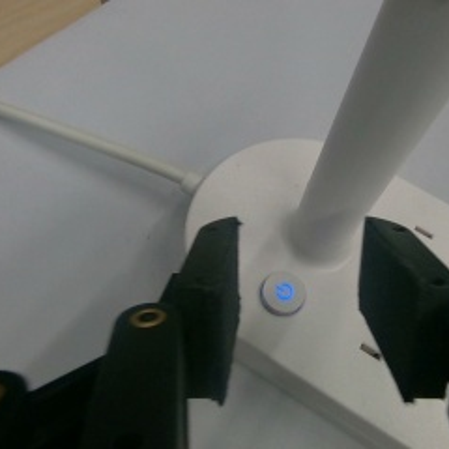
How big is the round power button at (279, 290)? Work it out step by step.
Physical span: about 1.6 cm
Opposite edges: (267, 278), (299, 310)
Span in pixels = sqrt((299 - 267)^2 + (310 - 278)^2) = 45 px
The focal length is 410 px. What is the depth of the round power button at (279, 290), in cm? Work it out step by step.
Depth = focal length * physical span / span in pixels = 410 * 1.6 / 45 = 14.6 cm
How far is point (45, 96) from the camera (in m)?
0.211
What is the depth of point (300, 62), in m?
0.254
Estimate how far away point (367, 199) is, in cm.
10.5
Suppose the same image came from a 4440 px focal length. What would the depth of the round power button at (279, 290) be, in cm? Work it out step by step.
Depth = focal length * physical span / span in pixels = 4440 * 1.6 / 45 = 157.9 cm
